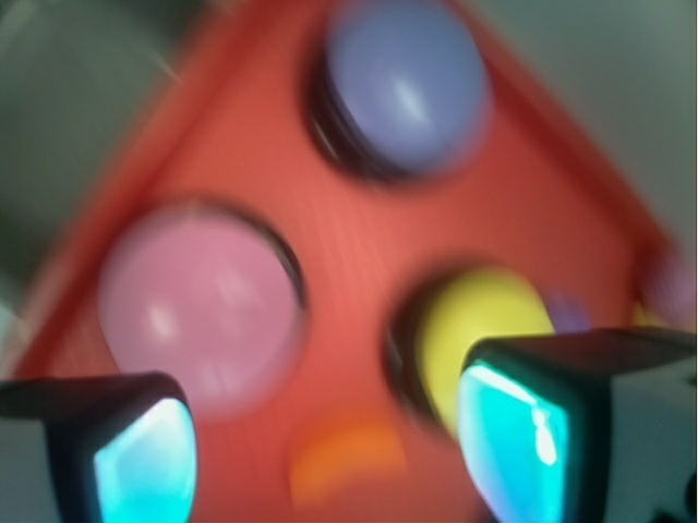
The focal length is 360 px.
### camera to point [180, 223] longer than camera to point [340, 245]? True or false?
False.

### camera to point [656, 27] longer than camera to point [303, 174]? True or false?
True.

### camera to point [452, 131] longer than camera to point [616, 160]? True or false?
False.

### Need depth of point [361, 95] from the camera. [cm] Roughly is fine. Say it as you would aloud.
Fourteen centimetres.

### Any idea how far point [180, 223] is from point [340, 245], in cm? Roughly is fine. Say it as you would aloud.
Eight centimetres.

